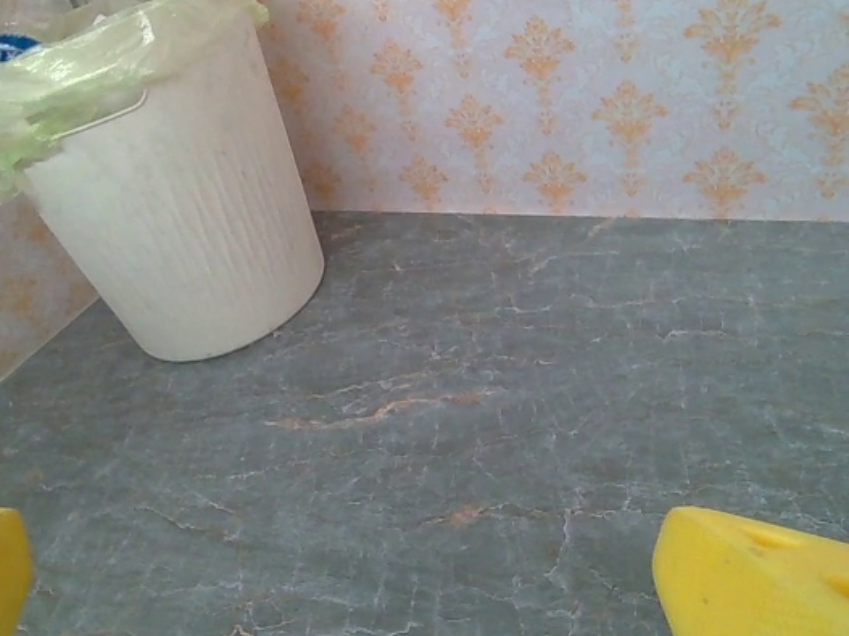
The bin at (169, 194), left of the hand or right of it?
The side of the gripper that the bin at (169, 194) is on is the left.
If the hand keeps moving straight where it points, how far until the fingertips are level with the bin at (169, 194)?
The forward offset of the bin at (169, 194) from the gripper's fingertips along the approach axis is 41.6 cm.
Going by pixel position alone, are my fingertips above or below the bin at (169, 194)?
In the camera image, the fingertips are below the bin at (169, 194).
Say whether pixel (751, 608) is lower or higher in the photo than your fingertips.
Pixel (751, 608) is lower in the photo.
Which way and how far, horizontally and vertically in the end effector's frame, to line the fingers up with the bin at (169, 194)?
The in-plane displacement from the gripper axis to the bin at (169, 194) amounts to 13.5 cm left and 6.9 cm down.
